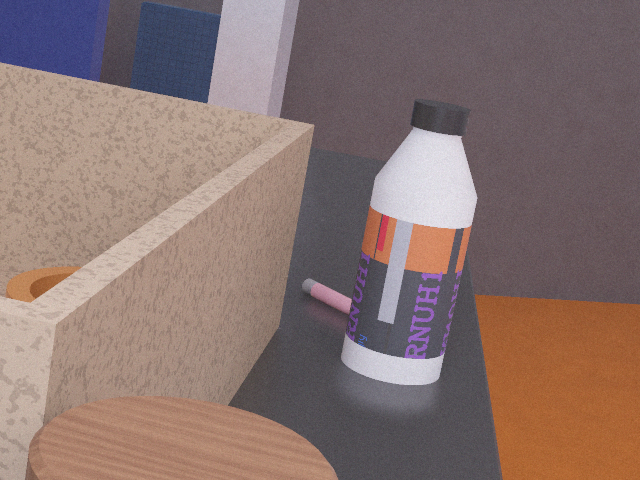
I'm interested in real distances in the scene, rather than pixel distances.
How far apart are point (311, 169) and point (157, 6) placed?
1589 millimetres

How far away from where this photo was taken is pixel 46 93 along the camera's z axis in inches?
26.69

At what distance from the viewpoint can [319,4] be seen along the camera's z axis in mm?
3002

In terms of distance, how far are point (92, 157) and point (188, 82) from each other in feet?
6.770

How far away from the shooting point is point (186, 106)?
0.668 m

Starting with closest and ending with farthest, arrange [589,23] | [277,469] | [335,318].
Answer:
1. [277,469]
2. [335,318]
3. [589,23]

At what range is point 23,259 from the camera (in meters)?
0.701

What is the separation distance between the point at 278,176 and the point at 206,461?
12.79 inches

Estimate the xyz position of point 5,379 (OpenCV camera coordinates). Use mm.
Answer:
(-76, 34, 288)

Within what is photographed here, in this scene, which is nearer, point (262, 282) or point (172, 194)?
point (262, 282)

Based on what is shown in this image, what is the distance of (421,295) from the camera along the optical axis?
2.059 feet

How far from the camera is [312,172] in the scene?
3.892ft

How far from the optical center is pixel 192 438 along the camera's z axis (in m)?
0.273

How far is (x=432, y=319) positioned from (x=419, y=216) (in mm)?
57

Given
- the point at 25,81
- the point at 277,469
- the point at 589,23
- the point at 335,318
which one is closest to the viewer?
the point at 277,469

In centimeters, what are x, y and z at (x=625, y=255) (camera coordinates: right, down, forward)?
(91.2, 4.6, 357.8)

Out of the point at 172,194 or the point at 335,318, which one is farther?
the point at 335,318

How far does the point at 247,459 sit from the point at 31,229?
18.05 inches

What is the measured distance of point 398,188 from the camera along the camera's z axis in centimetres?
62.0

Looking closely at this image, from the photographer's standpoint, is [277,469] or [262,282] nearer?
[277,469]

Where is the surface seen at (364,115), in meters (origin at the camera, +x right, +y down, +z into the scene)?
(0.116, -0.326, 3.135)

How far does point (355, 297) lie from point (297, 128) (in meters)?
0.096

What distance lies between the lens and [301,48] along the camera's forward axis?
3018 mm
